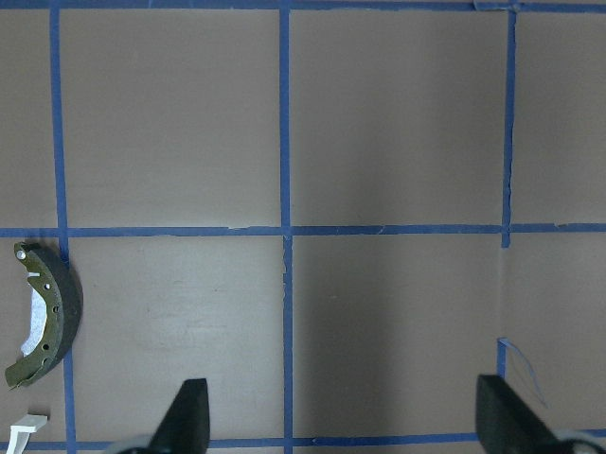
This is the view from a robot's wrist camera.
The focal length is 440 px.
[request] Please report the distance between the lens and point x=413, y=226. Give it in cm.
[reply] Estimated at 48.1 cm.
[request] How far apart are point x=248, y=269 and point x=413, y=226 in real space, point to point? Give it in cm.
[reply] It comes to 18.6 cm.
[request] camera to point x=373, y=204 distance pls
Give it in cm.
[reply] Point x=373, y=204 sits about 47.9 cm away.
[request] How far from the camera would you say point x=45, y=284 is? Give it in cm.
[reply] It's roughly 45.8 cm from the lens.
